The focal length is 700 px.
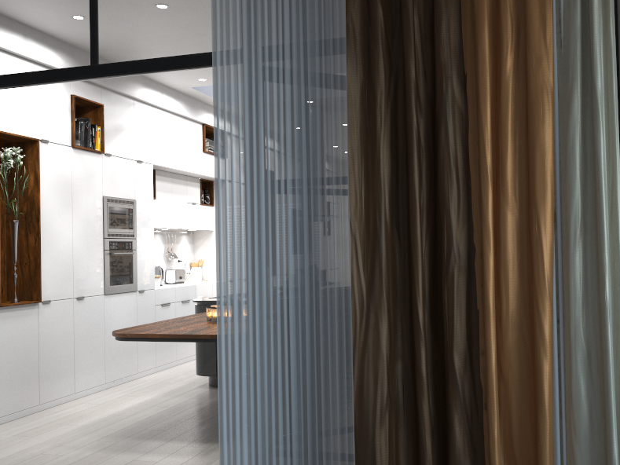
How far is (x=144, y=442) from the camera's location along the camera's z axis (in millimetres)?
5042

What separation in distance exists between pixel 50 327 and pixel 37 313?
223 millimetres

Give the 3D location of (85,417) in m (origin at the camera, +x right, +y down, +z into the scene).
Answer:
(-1.88, 1.55, 5.89)

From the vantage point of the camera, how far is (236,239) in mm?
2464

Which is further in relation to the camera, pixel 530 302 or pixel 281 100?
pixel 281 100

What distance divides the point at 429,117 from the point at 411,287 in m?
0.55

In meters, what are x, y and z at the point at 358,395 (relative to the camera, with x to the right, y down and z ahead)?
(0.15, 0.50, 2.13)

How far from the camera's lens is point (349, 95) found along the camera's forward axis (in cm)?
220

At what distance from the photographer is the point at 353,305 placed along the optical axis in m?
2.16

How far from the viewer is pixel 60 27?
9.90 feet

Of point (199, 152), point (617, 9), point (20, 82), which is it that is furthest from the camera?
point (199, 152)

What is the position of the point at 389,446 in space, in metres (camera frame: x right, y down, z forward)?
(0.24, 0.66, 2.13)

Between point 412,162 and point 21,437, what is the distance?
4.38 metres

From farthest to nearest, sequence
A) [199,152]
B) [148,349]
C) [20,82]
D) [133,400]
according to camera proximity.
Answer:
[199,152] > [148,349] > [133,400] > [20,82]

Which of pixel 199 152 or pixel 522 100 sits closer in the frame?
pixel 522 100

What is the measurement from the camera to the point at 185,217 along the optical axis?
9.24 meters

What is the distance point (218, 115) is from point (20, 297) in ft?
14.7

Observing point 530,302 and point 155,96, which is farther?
point 155,96

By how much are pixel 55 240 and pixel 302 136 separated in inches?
184

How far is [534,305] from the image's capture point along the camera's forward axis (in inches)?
81.0

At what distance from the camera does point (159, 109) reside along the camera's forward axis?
8.27 metres

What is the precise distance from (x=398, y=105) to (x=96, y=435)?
13.4ft

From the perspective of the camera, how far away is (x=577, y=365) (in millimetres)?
2058
